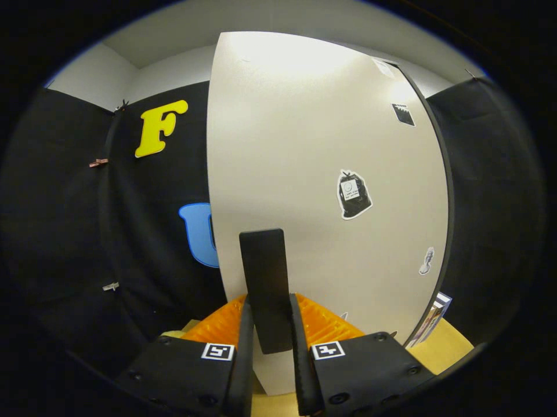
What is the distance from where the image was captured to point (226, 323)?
0.301ft

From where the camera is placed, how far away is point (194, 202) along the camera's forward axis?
657 millimetres

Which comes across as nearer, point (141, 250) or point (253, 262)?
point (253, 262)

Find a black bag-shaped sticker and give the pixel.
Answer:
[354,194]

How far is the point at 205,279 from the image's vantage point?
25.73 inches

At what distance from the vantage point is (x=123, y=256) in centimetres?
62.7

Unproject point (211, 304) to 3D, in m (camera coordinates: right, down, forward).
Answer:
(-0.277, 0.455, 0.660)

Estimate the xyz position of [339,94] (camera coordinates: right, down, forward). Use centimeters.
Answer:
(6.9, -14.8, 16.9)

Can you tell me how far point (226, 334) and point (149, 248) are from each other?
29.84 inches

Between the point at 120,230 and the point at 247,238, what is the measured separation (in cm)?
86.5

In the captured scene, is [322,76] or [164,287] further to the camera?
[164,287]

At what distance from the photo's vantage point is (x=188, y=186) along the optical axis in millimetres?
660

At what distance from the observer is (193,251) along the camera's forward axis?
0.63 metres

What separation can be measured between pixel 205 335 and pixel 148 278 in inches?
32.23

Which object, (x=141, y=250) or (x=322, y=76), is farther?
(x=141, y=250)

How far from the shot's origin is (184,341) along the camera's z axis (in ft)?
0.19

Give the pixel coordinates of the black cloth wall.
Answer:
(72, 231)

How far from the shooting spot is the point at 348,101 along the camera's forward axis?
0.17 m

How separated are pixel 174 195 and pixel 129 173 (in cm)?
29.7
